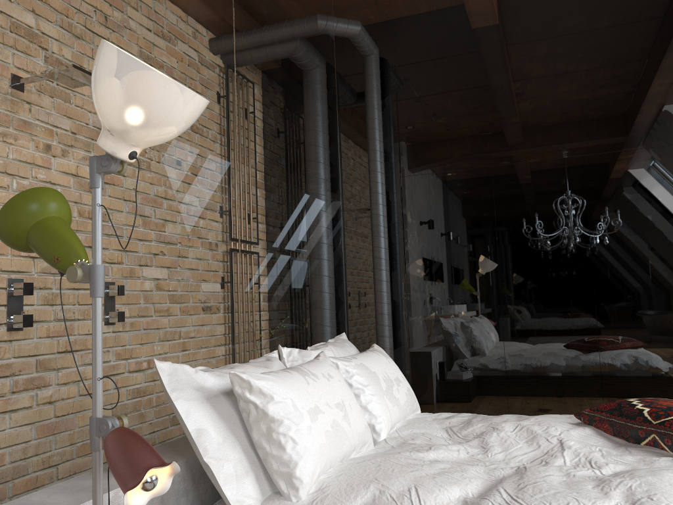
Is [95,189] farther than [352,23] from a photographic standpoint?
No

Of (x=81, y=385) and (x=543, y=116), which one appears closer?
(x=81, y=385)

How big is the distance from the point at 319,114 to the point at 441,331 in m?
1.98

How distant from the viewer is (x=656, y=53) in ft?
13.8

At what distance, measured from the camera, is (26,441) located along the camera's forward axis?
5.09ft

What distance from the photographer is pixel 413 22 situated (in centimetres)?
489

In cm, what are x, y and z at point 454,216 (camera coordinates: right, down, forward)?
(94, -29, 465)

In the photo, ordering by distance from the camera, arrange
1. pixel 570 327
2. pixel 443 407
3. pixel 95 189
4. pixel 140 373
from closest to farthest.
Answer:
pixel 95 189
pixel 140 373
pixel 570 327
pixel 443 407

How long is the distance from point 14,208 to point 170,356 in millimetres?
931

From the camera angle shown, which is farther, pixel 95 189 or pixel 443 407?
pixel 443 407

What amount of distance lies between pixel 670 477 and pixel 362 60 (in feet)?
13.5

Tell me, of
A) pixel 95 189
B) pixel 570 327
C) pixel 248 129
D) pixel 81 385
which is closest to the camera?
pixel 95 189

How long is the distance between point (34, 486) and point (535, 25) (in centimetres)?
448

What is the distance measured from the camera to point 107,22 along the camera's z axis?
1957 millimetres

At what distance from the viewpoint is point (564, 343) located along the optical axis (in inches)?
169

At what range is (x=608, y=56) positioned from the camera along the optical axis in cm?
433

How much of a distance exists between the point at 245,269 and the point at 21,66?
52.3 inches

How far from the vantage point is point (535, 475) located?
1809mm

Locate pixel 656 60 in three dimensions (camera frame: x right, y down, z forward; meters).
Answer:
(2.31, -1.39, 4.22)

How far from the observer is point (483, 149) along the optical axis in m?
4.61

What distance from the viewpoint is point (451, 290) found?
15.1ft

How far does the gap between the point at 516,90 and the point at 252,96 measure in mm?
2503

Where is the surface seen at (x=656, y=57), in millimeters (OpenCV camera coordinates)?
(2315, -1411, 4220)
